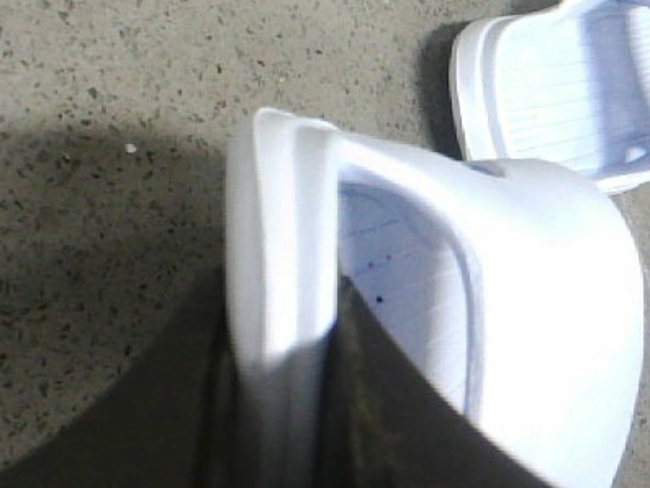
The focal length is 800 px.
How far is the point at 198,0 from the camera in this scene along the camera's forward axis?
0.802ft

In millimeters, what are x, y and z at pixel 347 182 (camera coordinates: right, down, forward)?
(4, -12, 153)

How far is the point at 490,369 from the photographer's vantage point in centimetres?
16.8

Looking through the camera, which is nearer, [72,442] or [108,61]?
[72,442]

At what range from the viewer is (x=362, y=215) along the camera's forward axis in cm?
17.4

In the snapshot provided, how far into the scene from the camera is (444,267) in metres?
0.173

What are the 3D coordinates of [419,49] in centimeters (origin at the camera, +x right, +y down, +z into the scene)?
(4.0, -8.0, 32.8)

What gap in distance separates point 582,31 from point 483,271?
0.956ft

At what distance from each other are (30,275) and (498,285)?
10.8 cm

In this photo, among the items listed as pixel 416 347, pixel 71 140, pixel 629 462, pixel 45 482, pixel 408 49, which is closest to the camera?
pixel 45 482

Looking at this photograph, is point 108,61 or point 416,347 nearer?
point 416,347

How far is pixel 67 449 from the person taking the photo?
74 mm

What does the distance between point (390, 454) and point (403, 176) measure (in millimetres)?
86

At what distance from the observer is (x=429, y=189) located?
0.161 meters

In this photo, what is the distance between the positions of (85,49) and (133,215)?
47mm

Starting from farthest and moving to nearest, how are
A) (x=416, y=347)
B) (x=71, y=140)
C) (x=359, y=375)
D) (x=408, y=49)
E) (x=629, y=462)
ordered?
(x=629, y=462) → (x=408, y=49) → (x=71, y=140) → (x=416, y=347) → (x=359, y=375)

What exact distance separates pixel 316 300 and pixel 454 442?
3.4 cm

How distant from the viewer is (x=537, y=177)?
21.2 cm

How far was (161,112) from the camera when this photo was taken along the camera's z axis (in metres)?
0.227

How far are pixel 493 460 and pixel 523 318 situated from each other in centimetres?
9.8

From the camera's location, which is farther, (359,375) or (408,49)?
(408,49)

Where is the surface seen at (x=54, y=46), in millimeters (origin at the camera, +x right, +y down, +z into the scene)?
(-71, -52, 205)

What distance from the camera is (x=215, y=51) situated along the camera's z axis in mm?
246
